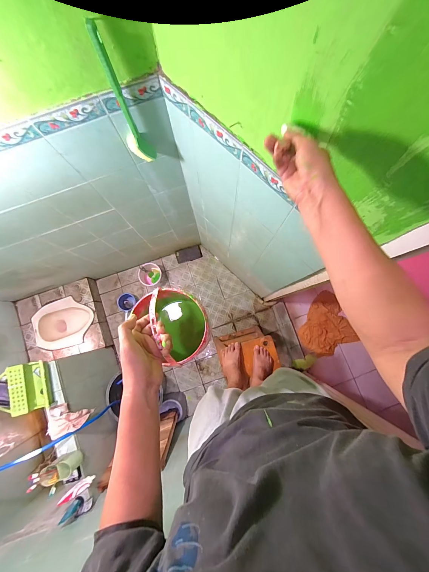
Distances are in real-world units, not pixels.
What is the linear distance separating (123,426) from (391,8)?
629 millimetres

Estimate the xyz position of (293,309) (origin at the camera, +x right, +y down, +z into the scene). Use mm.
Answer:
(678, 202, 2198)

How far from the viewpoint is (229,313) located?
7.487 feet

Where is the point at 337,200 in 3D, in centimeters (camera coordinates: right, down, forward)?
(17.0, -11.8, 35.6)

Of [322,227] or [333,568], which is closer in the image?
[333,568]

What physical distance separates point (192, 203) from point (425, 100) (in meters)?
1.266

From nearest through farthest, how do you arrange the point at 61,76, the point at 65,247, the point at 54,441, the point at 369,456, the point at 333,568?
the point at 333,568, the point at 369,456, the point at 61,76, the point at 54,441, the point at 65,247

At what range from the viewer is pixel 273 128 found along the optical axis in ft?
1.831

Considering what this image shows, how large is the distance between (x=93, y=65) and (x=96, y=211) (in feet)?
2.339

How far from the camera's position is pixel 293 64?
0.426 m

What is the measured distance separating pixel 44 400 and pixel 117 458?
1371 millimetres

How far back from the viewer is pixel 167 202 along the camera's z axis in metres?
1.442

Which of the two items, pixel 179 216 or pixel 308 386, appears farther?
pixel 179 216

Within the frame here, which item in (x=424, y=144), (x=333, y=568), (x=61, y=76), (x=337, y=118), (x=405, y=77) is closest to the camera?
(x=333, y=568)

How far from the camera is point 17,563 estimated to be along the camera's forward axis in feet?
3.881

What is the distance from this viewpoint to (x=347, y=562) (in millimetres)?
174

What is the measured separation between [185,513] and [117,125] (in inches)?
39.62

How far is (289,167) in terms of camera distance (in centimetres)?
42.7

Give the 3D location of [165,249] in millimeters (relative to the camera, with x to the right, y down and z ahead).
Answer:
(-417, -311, 2188)

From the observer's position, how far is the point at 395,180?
442mm

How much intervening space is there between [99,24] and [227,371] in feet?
4.277

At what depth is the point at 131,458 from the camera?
14.93 inches

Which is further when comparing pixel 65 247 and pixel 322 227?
pixel 65 247
